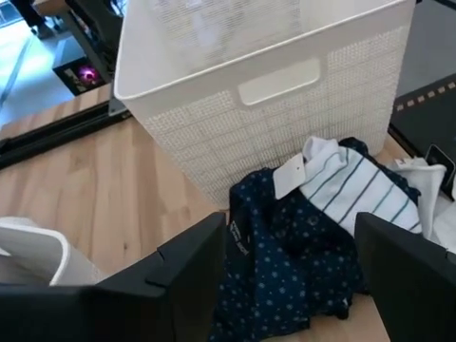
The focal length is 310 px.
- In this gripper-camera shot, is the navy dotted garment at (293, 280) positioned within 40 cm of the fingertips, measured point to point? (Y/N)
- Y.
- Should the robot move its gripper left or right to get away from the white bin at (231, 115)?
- Right.
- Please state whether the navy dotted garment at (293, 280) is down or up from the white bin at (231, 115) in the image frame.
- Down.
